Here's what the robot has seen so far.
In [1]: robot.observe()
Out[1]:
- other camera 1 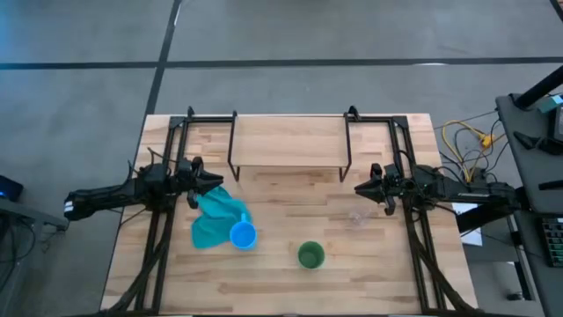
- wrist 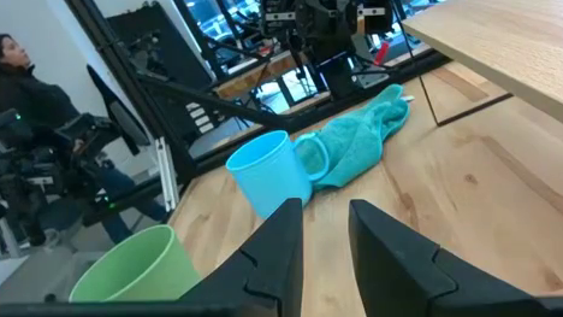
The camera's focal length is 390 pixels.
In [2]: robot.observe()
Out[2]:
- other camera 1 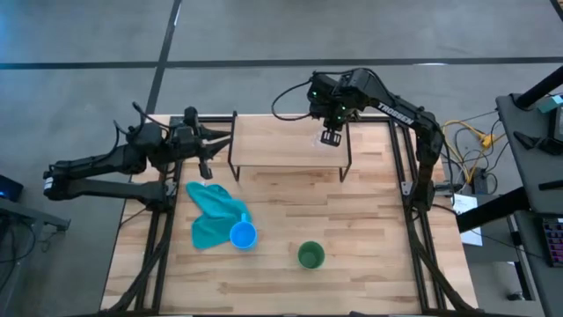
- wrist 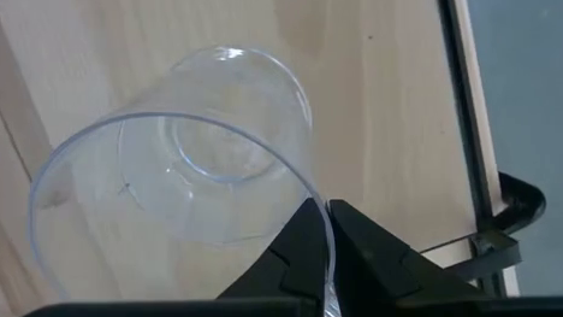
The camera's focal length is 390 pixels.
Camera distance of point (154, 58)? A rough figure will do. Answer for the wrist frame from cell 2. 18 cm
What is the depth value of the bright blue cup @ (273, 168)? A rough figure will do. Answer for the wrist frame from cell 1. 46 cm
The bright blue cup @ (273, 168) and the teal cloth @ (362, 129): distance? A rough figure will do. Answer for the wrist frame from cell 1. 16 cm
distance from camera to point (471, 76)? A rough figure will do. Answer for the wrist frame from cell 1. 59 cm
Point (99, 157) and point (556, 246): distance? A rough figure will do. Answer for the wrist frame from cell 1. 87 cm
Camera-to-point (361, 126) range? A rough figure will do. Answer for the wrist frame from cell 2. 19 cm
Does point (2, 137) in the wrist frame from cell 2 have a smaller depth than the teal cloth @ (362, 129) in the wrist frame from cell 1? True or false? true
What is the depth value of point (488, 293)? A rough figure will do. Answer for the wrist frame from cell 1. 6 cm
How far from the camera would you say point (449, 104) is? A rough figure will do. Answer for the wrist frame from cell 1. 54 cm
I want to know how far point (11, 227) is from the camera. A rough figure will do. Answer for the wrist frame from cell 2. 33 cm
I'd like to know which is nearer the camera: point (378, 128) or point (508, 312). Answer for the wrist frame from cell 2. point (508, 312)
